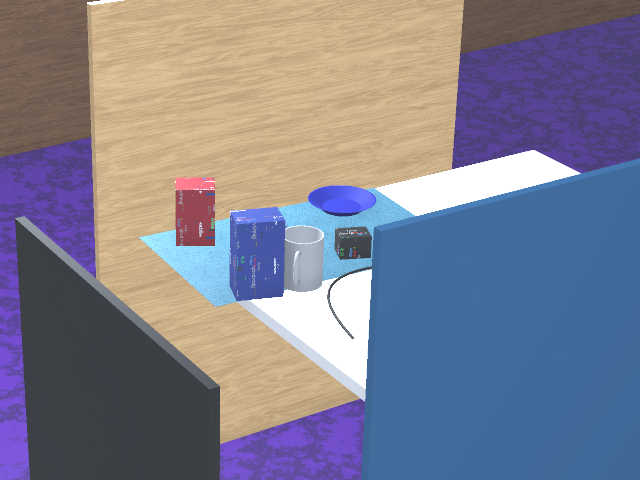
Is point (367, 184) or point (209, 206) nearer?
point (209, 206)

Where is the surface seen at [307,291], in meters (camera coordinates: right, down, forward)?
(-0.025, 0.102, 3.110)

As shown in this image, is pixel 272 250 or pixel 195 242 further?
pixel 195 242

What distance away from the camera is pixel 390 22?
385.0 centimetres

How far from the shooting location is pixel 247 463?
3981 mm

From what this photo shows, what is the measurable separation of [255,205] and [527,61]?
3356mm

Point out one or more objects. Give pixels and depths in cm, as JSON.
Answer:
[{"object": "plate", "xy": [342, 200], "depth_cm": 351.1}]

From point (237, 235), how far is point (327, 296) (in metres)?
0.226

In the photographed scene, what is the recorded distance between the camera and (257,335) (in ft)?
13.090

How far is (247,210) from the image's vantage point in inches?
120.21

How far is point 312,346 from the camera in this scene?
9.551 feet

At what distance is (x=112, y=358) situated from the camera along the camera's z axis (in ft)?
9.314

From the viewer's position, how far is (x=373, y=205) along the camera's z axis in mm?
3446

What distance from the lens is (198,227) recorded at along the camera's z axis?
128.55 inches

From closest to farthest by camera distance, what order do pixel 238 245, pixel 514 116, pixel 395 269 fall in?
pixel 395 269 < pixel 238 245 < pixel 514 116

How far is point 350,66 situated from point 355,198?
1.503 ft

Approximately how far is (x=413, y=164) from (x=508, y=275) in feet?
4.176

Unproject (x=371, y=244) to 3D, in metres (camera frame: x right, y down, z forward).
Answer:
(0.107, 0.009, 3.245)
